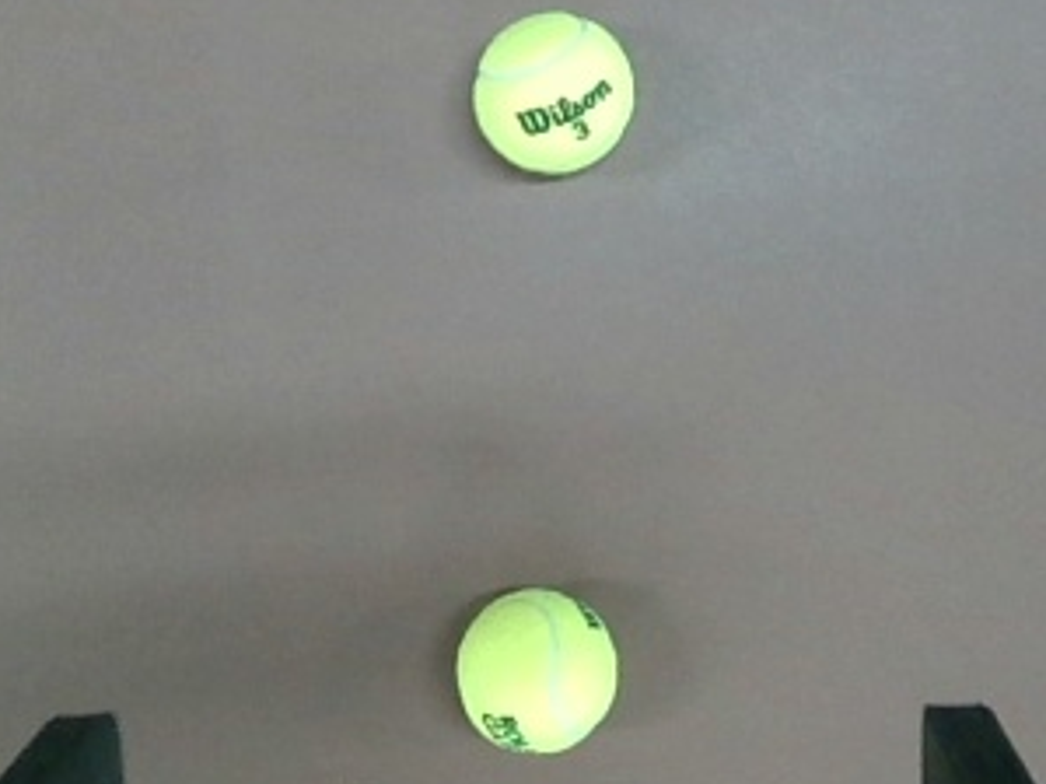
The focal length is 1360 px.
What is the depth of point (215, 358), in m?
0.604
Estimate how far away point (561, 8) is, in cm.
60.7
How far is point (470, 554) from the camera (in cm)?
60.8
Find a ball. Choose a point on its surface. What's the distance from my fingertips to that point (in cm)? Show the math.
Where the fingertips would meet: pixel (524, 733), depth ≈ 16.4 cm
Ball: pixel (540, 670), depth ≈ 55.4 cm
Forward = object depth - fingertip depth = 55.4 - 16.4 = 39.0 cm
Right of the fingertips ≈ -1.9 cm
Down from the fingertips ≈ 11.6 cm
Total distance = √(forward² + right² + down²) = √(39.0² + (-1.9)² + 11.6²) = 40.7 cm
